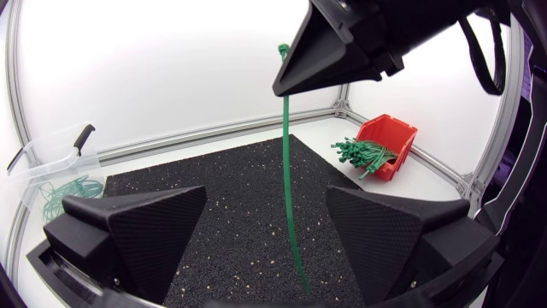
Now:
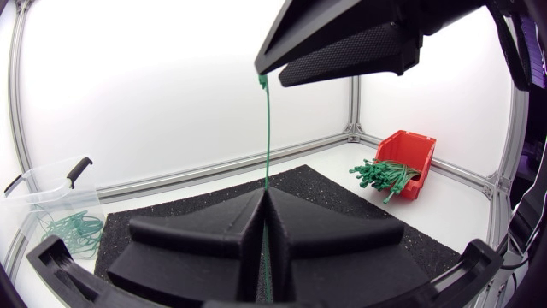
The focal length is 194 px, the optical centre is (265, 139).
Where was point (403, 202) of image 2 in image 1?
[378, 181]
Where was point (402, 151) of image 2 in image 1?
[384, 134]
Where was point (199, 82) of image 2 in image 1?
[199, 51]
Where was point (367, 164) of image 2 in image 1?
[347, 142]
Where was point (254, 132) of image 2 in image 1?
[247, 99]
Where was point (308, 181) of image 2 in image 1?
[293, 150]
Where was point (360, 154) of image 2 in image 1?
[344, 130]
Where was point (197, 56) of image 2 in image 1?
[199, 27]
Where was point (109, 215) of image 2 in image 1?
[109, 177]
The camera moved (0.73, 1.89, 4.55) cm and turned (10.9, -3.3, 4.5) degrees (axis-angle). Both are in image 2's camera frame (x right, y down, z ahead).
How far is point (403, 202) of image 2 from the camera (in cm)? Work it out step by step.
In image 1: (378, 181)
Lens distortion: too large to triangulate
Depth ≈ 37.7 cm
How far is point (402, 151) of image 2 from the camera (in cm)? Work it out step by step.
In image 1: (384, 134)
Lens distortion: too large to triangulate
Depth ≈ 53.0 cm
